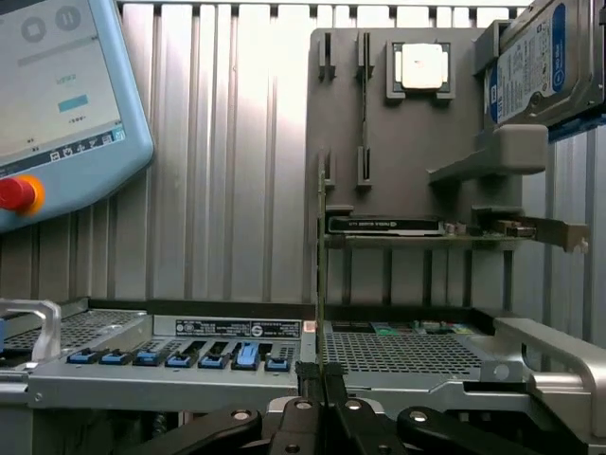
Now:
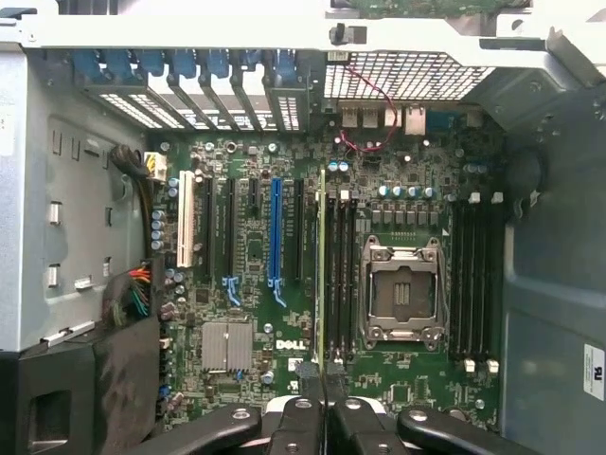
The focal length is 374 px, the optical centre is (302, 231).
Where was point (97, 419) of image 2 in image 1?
out of view
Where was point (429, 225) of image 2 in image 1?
hidden
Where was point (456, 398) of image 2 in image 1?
out of view
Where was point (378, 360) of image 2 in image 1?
out of view
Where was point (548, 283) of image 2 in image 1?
out of view
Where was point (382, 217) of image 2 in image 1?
hidden
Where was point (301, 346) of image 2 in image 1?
out of view
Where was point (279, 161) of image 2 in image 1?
hidden
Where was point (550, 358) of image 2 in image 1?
out of view
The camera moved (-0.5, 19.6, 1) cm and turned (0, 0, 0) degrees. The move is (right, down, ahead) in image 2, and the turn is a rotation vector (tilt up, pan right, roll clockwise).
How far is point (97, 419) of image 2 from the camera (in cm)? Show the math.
Same point in image 1: out of view, so can't triangulate
Estimated depth ≈ 23.3 cm
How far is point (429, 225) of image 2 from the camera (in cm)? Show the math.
Same point in image 1: hidden, so can't triangulate
Estimated depth ≈ 33.9 cm
